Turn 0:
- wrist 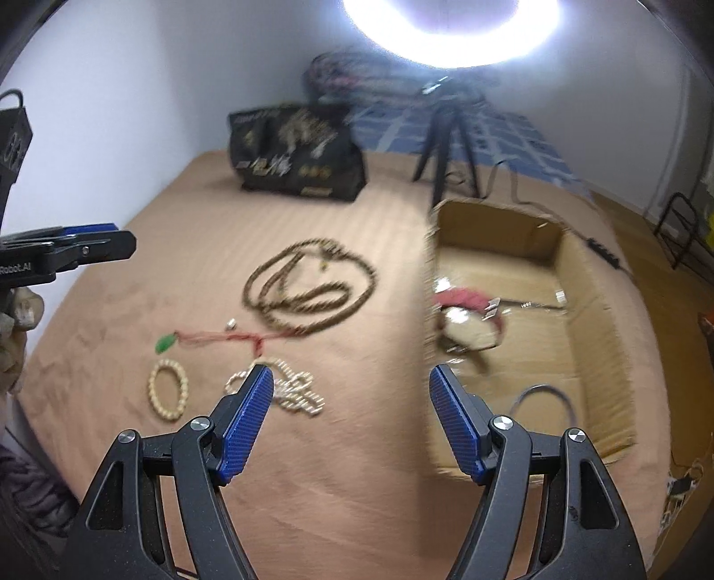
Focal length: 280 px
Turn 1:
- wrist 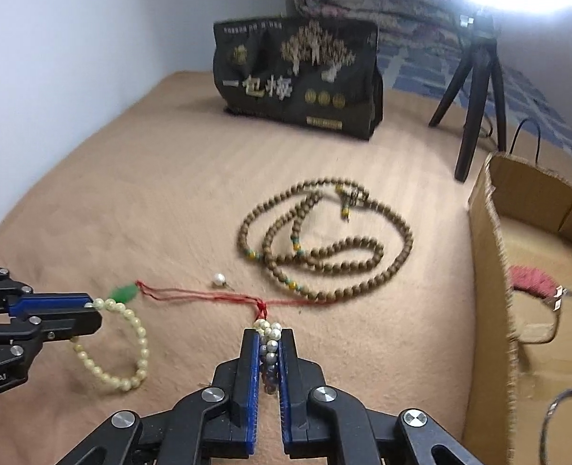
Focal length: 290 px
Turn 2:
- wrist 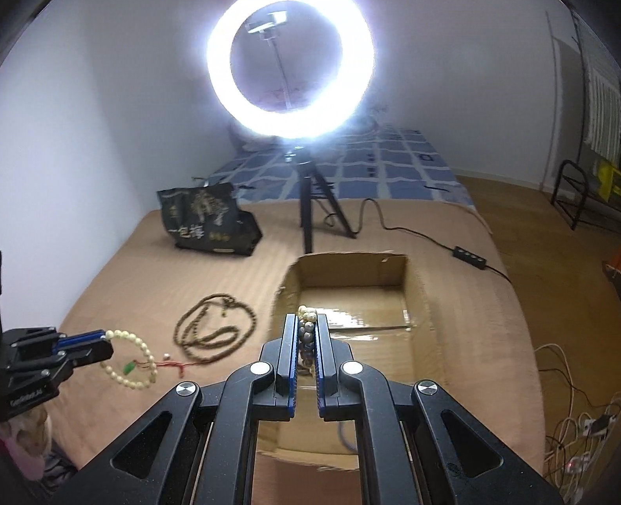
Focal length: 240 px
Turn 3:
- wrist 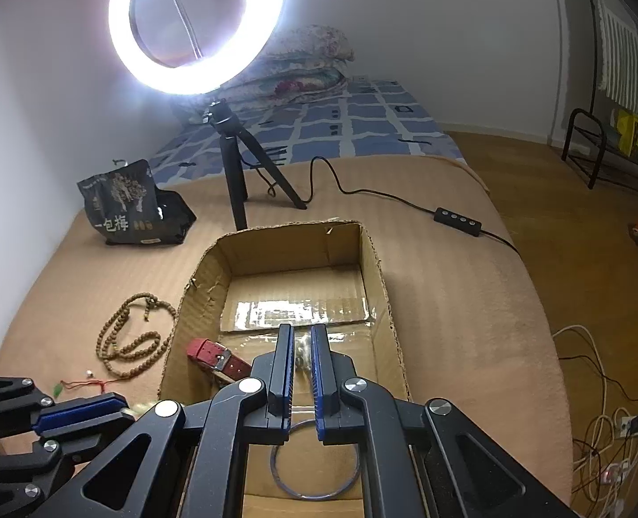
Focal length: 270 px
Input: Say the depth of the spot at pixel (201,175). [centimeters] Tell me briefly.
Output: Close to 58.0 centimetres.
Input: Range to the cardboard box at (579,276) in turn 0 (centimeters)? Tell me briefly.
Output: 21.1 centimetres, roughly.
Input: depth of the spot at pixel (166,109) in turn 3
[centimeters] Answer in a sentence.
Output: The depth is 89.4 centimetres.
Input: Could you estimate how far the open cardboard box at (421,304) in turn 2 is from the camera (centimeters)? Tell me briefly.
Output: Roughly 26.0 centimetres from the viewpoint.
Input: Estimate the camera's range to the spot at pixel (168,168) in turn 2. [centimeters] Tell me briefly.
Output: 75.0 centimetres from the camera.
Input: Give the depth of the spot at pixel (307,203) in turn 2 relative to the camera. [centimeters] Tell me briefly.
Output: Depth: 38.8 centimetres.
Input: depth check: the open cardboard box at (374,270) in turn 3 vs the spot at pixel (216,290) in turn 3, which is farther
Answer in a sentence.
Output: That's the spot at pixel (216,290) in turn 3.
